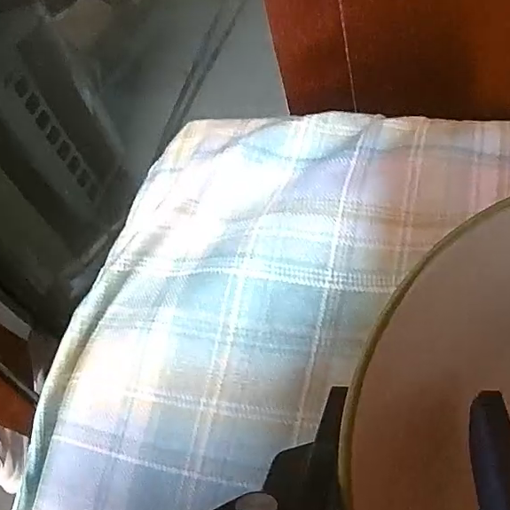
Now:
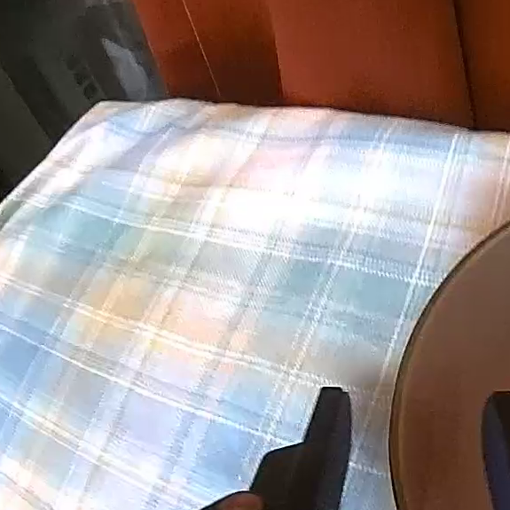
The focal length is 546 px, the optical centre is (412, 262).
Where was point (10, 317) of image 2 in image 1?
[192, 450]
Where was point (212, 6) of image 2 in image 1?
out of view
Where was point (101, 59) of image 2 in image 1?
[51, 83]
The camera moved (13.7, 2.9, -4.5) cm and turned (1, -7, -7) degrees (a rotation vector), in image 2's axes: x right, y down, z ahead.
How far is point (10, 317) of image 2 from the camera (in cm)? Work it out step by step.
Match in image 1: (192, 450)
Lens distortion: too large to triangulate
Depth ~ 21.2 cm
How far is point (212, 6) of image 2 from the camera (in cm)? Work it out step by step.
Match in image 1: out of view, so can't triangulate
Depth ~ 25.4 cm
